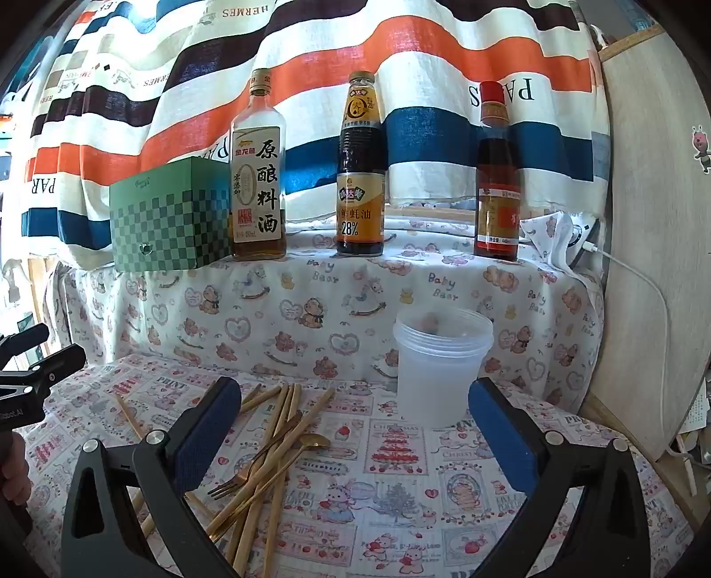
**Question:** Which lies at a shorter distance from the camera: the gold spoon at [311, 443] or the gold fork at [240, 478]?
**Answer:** the gold fork

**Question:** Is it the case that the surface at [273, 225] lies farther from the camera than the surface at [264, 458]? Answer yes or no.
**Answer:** yes

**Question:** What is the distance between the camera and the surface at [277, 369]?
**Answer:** 32.8 cm

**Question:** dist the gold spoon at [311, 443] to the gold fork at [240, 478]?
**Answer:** 7.3 cm

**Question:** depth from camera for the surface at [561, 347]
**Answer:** 29.6 cm

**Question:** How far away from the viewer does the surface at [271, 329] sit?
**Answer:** 31.5 cm

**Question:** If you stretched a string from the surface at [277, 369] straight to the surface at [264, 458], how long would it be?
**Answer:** 14.0 cm

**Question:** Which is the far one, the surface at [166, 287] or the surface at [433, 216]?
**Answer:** the surface at [433, 216]

